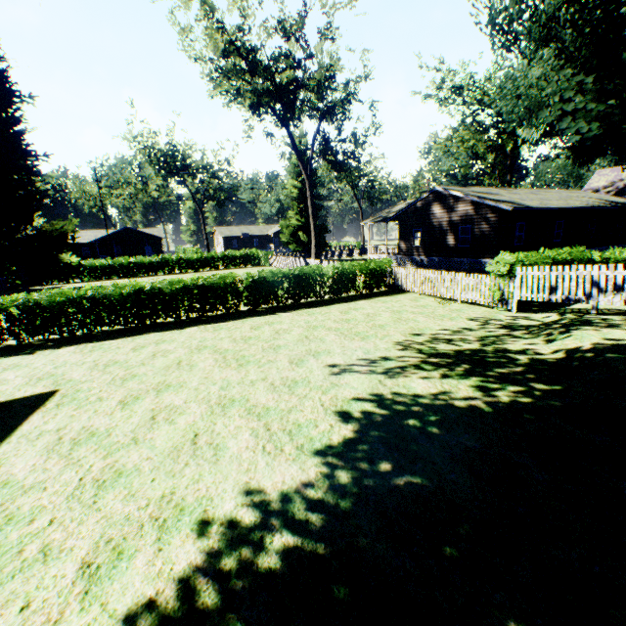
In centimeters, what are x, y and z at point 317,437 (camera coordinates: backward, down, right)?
(-527, 210, 7)

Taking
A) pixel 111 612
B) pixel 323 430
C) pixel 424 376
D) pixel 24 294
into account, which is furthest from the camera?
pixel 24 294

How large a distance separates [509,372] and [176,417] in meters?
7.36

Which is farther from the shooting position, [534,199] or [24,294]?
[534,199]

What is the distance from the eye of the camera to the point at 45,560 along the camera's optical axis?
3418 mm

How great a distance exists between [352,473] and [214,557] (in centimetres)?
197

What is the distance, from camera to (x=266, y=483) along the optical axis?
4.34 m

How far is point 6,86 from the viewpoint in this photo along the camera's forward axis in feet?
73.2

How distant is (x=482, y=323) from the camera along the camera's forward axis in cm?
1114

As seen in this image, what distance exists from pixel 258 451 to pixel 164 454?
5.01 feet

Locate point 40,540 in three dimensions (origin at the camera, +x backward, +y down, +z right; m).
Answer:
(-3.66, 2.66, -3.19)

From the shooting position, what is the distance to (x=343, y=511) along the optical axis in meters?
3.84

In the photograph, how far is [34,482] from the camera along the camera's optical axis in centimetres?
459

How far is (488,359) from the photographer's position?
805 centimetres

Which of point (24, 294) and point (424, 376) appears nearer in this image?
point (424, 376)

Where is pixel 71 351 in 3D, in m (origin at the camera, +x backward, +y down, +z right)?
(-10.40, 1.28, -8.01)

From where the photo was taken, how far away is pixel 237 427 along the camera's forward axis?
18.6ft

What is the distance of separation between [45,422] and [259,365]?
14.9 feet

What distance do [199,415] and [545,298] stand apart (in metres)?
11.8

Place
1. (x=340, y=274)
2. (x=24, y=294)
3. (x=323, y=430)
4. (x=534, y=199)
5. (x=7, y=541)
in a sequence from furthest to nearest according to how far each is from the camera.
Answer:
(x=534, y=199) → (x=340, y=274) → (x=24, y=294) → (x=323, y=430) → (x=7, y=541)

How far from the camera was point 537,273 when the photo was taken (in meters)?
11.2

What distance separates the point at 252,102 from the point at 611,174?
5545cm
